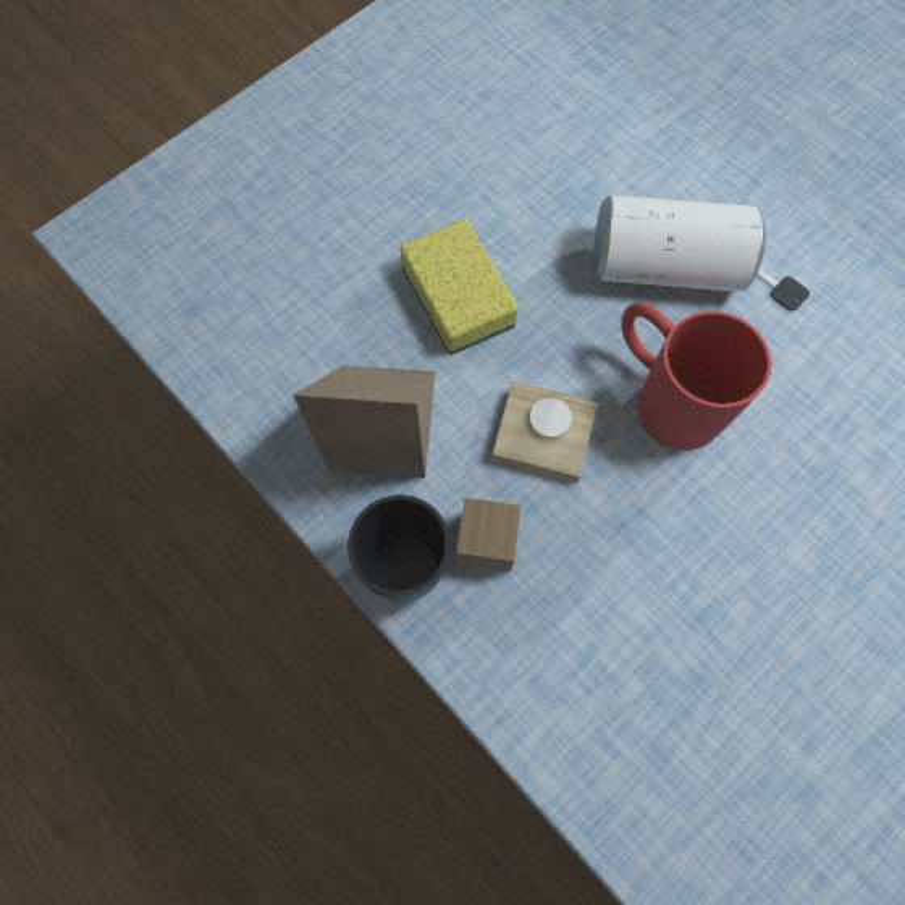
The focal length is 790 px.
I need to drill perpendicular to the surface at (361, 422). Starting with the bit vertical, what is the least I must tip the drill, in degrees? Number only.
90
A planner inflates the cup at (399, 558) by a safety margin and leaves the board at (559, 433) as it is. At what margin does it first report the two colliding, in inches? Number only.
3.0
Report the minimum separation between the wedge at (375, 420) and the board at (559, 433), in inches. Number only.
1.9
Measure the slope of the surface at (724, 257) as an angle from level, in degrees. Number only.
48
